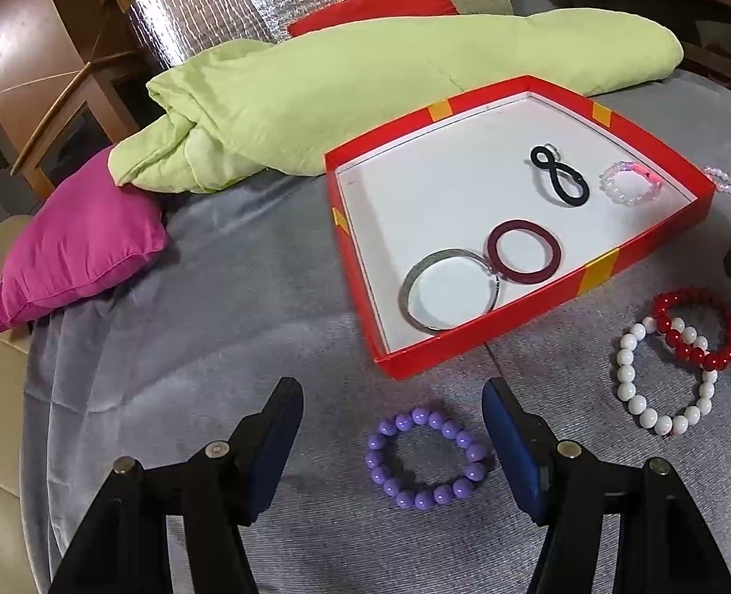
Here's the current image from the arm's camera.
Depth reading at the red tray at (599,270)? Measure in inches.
6.1 in
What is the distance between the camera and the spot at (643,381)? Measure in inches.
4.8 in
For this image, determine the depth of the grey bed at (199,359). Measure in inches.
10.5 in
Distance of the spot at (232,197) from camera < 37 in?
yes
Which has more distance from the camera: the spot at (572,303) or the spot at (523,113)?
the spot at (523,113)
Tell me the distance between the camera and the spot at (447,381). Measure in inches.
6.9 in
